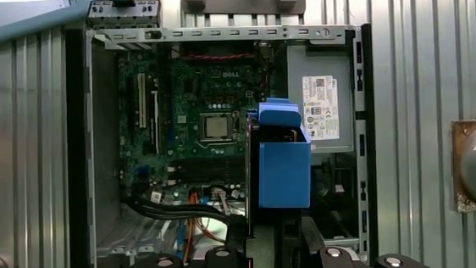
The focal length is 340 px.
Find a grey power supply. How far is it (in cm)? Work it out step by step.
Pixel: (322, 97)
Edges: (319, 50), (322, 152)
Size in the image = sqrt((322 - 319)**2 + (152 - 50)**2) = 102 px
Real size ~ 12.4 cm
Distance = focal length * real size / size in the image = 340 * 12.4 / 102 = 41.3 cm
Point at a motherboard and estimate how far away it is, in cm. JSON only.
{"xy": [195, 105], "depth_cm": 54.0}
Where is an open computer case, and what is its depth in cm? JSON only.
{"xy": [77, 139], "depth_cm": 38.0}
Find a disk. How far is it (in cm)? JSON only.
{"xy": [284, 165], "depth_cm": 12.7}
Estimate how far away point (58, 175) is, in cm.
54.5
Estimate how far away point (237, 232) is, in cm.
13.6
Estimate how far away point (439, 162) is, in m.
0.581
